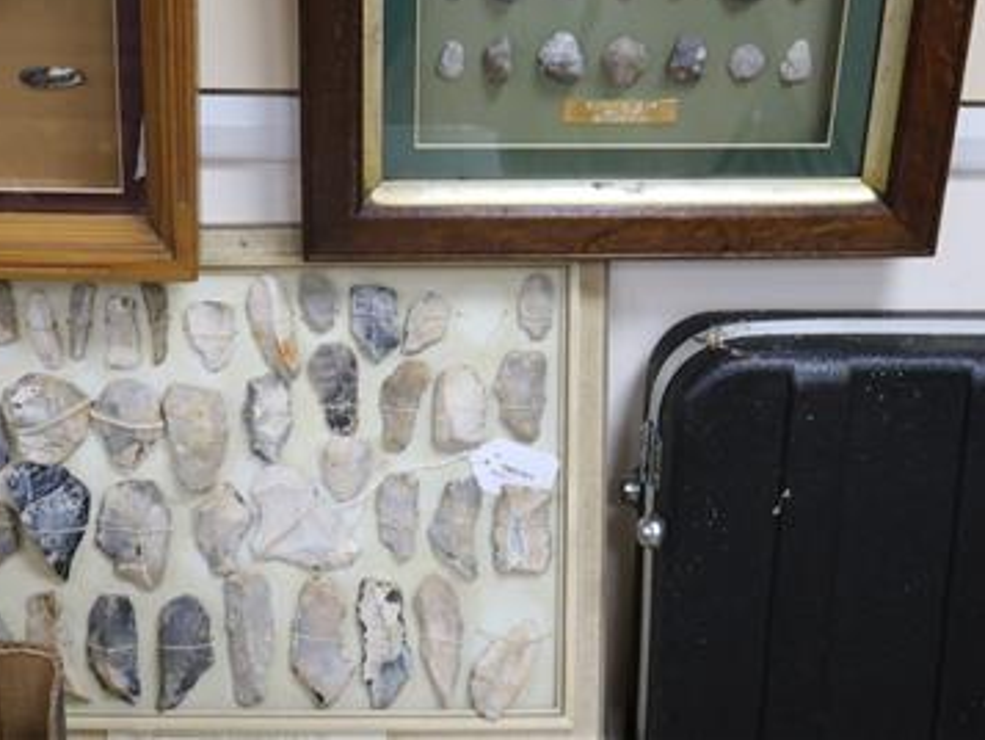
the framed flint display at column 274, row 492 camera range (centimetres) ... 131
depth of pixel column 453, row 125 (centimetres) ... 124
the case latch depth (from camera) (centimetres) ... 128
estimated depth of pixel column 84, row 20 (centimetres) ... 122
